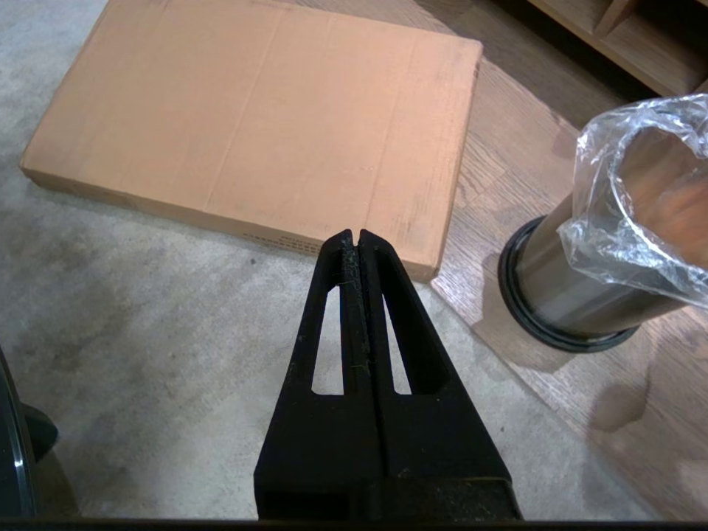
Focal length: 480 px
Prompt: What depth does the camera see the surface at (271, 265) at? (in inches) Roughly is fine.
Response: roughly 32 inches

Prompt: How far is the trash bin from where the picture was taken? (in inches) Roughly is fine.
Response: roughly 26 inches

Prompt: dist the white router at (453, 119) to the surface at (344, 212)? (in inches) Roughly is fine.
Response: There isn't a white router in this view.

